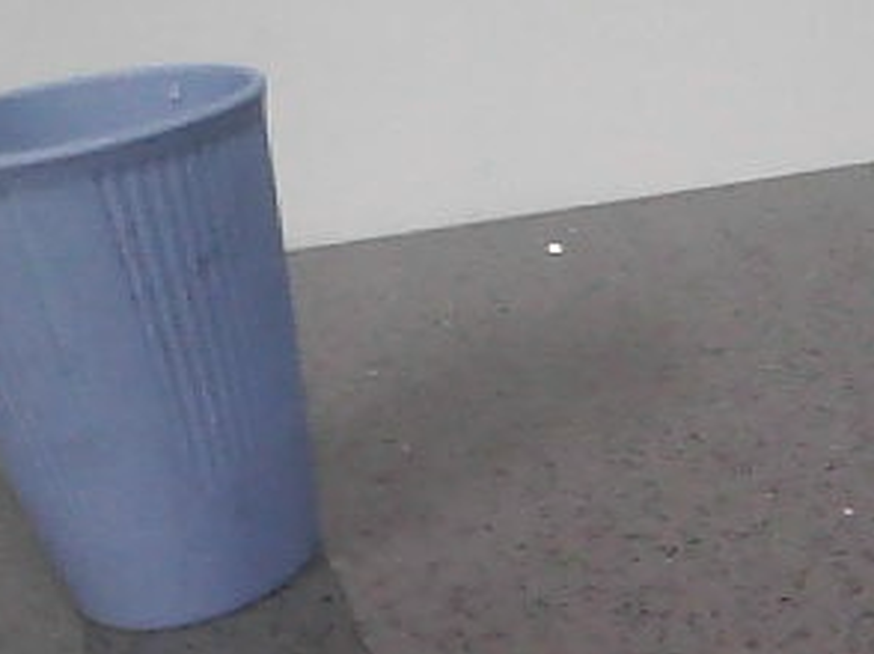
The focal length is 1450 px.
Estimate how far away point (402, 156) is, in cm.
56.4
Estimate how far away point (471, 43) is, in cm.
54.8
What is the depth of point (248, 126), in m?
0.29
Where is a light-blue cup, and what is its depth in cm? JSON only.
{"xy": [81, 227], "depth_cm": 27.6}
